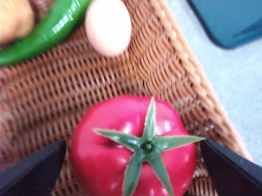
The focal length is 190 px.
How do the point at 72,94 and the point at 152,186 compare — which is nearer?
the point at 152,186

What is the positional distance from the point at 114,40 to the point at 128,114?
0.085 metres

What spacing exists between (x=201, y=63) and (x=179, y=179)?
0.150 meters

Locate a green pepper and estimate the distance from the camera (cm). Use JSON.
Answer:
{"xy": [44, 29], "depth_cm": 17.6}

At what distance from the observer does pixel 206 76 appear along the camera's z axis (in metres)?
0.213

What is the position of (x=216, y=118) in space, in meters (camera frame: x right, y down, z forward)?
(0.058, 0.015, 0.133)

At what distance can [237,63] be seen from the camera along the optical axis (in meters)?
0.221

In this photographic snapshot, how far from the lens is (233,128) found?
13.2cm

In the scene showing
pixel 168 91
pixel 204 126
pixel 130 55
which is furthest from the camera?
pixel 130 55

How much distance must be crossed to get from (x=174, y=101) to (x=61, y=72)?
0.383 ft

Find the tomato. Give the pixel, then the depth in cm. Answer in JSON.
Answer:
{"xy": [133, 149], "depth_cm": 10.4}

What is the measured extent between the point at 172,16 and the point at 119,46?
2.06 inches

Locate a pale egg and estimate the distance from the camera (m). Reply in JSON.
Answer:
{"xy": [107, 25], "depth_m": 0.165}

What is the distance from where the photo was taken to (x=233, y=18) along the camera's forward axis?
0.233 m

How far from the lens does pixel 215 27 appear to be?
225mm

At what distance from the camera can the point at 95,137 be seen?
4.16 inches

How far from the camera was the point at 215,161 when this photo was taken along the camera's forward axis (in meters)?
0.103

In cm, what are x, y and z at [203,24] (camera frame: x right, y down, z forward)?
(8.6, -9.2, 23.2)

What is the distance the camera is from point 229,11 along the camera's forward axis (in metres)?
0.237
